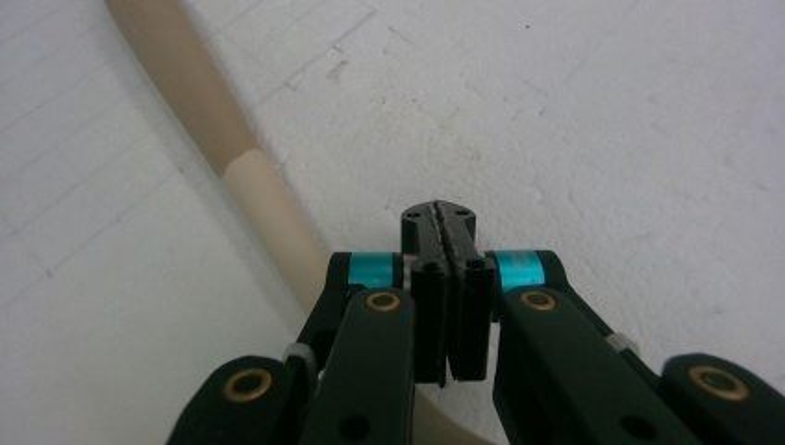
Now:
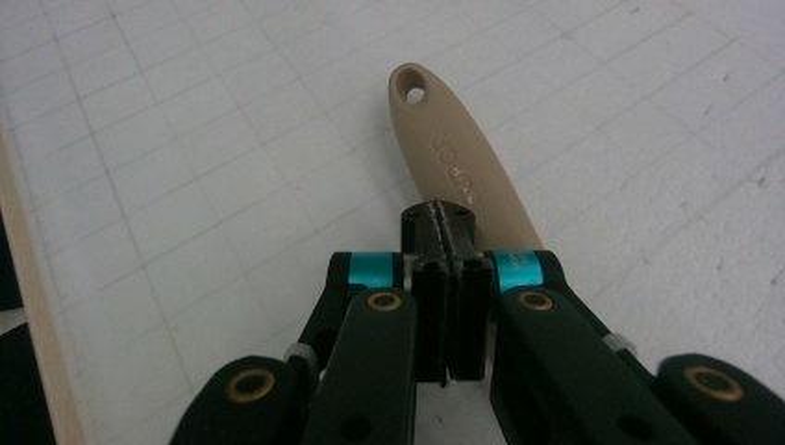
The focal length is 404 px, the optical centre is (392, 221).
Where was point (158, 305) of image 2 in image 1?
out of view
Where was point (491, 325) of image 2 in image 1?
on the gripper
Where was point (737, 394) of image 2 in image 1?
on the gripper
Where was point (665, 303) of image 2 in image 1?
[184, 200]
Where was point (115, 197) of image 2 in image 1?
out of view
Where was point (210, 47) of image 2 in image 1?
out of view
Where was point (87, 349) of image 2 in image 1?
out of view
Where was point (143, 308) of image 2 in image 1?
out of view
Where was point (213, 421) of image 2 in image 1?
on the gripper
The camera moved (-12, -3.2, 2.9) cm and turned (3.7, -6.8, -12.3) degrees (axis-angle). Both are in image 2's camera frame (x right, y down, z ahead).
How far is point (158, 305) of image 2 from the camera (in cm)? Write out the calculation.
Match in image 1: out of view, so can't triangulate
Depth by eye ≈ 11.0 cm
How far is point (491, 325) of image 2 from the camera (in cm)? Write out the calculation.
Match in image 1: it moves with the camera, so can't triangulate
Depth by eye ≈ 7.7 cm
